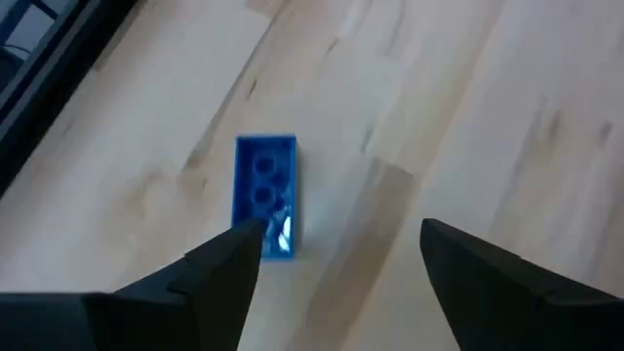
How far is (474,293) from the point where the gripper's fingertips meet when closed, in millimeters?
45

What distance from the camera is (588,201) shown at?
0.176 metres

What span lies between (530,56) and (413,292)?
16.3cm

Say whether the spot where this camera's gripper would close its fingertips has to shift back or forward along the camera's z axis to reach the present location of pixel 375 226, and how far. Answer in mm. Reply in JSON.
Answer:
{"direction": "forward", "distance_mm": 71}

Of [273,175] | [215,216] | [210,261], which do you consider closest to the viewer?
[210,261]

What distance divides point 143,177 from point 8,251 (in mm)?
93

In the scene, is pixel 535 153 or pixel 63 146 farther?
pixel 63 146

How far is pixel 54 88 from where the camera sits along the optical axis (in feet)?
0.664

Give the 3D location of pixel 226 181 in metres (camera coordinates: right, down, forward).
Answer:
(-0.053, 0.002, 0.192)

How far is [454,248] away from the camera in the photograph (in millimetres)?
84

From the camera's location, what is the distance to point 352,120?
0.195 meters

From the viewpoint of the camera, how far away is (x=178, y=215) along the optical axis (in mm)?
190

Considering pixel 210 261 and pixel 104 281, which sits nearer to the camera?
pixel 210 261

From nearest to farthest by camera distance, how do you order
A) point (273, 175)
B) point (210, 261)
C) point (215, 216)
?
point (210, 261), point (273, 175), point (215, 216)

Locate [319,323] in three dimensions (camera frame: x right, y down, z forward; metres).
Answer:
(0.003, 0.079, 0.173)

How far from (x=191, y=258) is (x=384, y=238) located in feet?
0.417

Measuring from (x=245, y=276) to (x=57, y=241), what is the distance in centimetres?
17.4

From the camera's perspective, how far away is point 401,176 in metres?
0.186

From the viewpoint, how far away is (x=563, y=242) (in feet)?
0.565

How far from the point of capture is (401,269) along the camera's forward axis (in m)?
0.175

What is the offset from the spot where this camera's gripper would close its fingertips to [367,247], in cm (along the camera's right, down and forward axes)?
(2.0, 2.0, 6.9)

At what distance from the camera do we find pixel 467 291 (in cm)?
7.9

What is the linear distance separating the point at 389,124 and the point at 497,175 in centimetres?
6.9

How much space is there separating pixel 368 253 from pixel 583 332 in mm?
131

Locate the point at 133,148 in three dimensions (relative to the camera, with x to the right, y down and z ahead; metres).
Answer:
(-0.116, -0.019, 0.200)

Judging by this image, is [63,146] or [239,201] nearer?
[239,201]

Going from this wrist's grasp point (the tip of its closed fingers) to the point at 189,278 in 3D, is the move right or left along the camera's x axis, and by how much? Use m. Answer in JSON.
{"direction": "left", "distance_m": 0.036}
